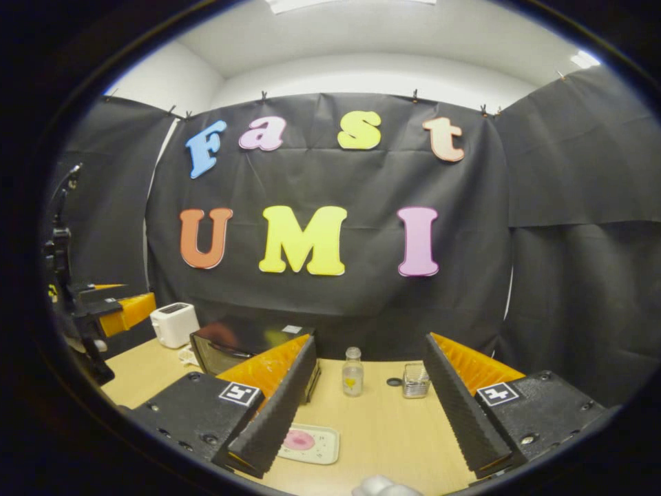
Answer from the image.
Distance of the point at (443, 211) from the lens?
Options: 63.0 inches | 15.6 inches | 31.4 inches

31.4 inches

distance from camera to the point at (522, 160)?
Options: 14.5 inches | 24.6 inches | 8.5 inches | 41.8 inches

24.6 inches

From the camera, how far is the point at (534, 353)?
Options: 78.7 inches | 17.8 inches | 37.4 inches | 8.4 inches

17.8 inches

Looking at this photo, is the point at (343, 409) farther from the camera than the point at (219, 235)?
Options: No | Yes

No

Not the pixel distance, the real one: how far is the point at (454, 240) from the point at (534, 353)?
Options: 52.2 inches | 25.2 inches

25.2 inches

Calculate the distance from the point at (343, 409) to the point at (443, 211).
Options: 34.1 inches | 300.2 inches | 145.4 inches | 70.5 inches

34.1 inches

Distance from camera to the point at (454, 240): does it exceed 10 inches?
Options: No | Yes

Yes

